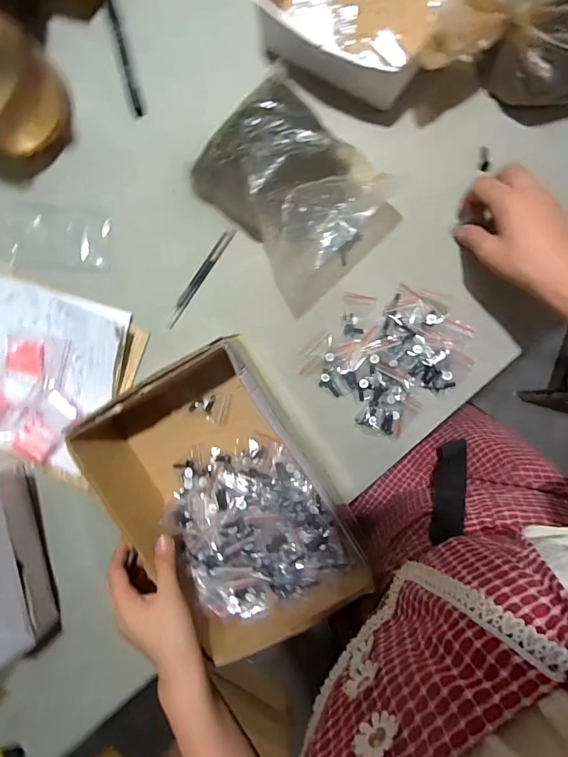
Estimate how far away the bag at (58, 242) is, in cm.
48.2
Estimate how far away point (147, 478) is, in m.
0.413
